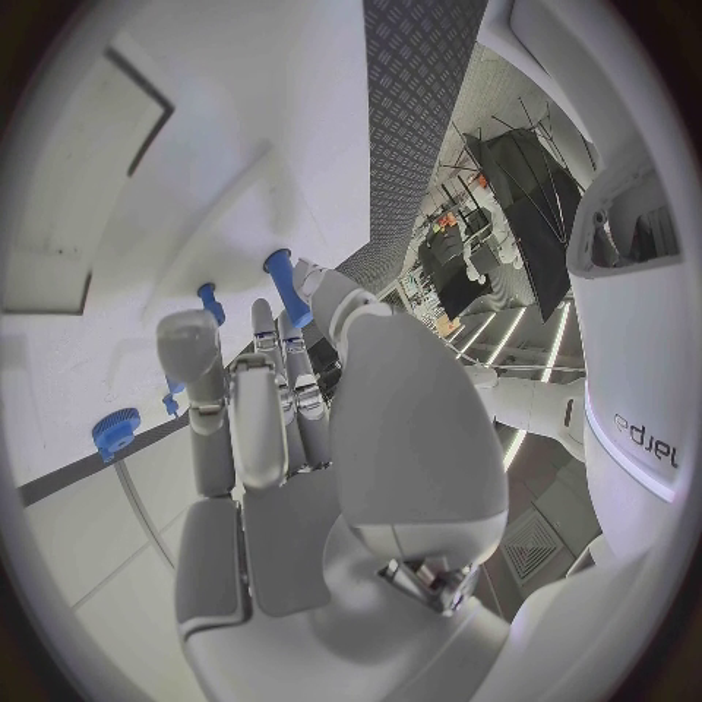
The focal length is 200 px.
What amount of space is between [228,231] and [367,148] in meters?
0.092

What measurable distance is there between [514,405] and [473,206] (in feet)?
7.073

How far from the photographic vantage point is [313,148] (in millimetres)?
80

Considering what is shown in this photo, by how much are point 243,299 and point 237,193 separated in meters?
0.089

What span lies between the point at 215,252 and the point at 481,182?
244.6 centimetres

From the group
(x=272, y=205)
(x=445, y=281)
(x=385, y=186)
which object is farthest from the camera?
(x=445, y=281)

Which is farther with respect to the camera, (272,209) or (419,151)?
(419,151)

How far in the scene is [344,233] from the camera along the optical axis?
17.8 cm

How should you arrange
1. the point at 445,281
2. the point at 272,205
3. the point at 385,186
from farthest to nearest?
1. the point at 445,281
2. the point at 385,186
3. the point at 272,205

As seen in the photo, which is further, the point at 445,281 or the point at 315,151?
the point at 445,281

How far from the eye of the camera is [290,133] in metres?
0.065

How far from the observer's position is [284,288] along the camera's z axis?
0.123 metres

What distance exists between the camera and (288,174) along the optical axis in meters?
0.085

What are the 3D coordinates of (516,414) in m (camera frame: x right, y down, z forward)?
(0.370, 0.111, 0.316)

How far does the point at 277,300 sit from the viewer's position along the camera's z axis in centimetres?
19.8

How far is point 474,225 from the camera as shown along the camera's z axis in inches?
66.75

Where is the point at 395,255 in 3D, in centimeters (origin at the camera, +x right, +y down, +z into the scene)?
(10.3, -15.1, 36.7)

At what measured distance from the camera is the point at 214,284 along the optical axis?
0.363 ft

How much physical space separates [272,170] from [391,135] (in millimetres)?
83

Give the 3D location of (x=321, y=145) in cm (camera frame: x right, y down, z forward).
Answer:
(-1.2, -8.4, 8.0)

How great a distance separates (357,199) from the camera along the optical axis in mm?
142

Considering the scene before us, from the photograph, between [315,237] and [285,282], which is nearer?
[285,282]

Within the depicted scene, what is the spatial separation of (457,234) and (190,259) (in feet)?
6.439
